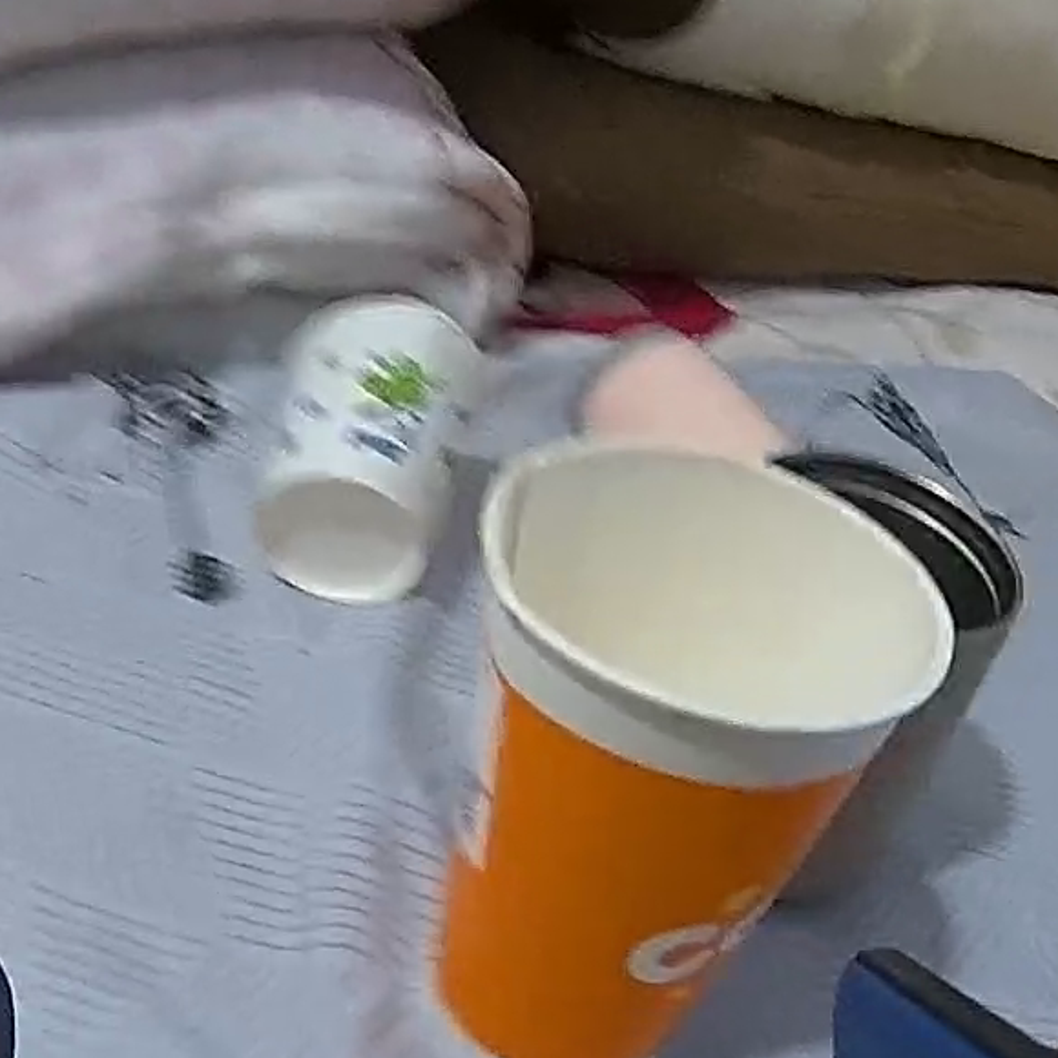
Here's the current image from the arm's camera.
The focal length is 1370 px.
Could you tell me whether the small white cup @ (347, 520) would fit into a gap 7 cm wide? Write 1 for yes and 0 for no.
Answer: 1
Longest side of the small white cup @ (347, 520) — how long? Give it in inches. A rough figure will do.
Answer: 4 in.
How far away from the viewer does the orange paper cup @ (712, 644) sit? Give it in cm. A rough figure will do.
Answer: 27 cm.
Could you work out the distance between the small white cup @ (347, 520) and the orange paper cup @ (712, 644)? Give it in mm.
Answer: 156 mm.
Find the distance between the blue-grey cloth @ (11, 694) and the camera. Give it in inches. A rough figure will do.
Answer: 15 in.
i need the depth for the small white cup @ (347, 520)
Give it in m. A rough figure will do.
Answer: 0.40 m.
